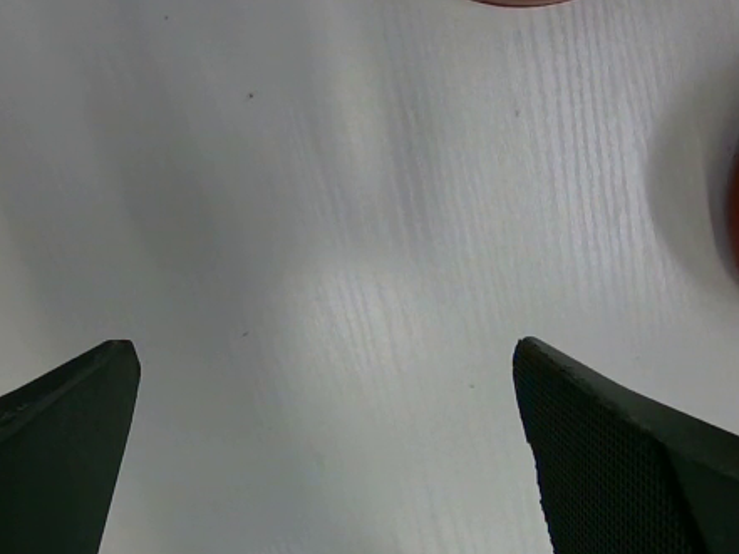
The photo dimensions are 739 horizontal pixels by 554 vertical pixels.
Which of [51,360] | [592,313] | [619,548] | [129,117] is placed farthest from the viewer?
[592,313]

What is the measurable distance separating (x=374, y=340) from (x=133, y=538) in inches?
4.78

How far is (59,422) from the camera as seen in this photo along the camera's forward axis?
0.343ft

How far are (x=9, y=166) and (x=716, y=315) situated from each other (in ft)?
0.825

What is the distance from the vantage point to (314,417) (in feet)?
0.785

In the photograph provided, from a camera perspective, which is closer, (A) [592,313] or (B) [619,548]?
(B) [619,548]

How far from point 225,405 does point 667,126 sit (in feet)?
0.589

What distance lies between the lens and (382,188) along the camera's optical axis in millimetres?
217

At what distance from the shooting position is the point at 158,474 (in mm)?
238

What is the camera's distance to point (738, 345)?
0.255 m

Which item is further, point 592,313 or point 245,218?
point 592,313

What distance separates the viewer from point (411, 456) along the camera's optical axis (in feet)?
0.820

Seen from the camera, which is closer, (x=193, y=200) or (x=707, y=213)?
(x=193, y=200)

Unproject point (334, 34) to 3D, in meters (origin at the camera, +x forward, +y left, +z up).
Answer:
(0.200, 0.011, 0.075)

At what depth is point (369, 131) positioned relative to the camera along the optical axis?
8.30 inches

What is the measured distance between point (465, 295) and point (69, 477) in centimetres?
15.3

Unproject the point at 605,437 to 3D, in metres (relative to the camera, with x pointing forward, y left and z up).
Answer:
(0.104, -0.036, -0.025)

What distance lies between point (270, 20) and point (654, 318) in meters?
0.170

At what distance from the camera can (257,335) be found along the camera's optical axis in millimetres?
226

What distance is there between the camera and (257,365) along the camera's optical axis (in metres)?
0.230

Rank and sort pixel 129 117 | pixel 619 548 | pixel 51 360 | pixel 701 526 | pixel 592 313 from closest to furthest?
1. pixel 701 526
2. pixel 619 548
3. pixel 129 117
4. pixel 51 360
5. pixel 592 313

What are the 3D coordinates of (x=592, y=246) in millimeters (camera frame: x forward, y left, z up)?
(234, -77, 11)

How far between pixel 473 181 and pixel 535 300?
5.0cm
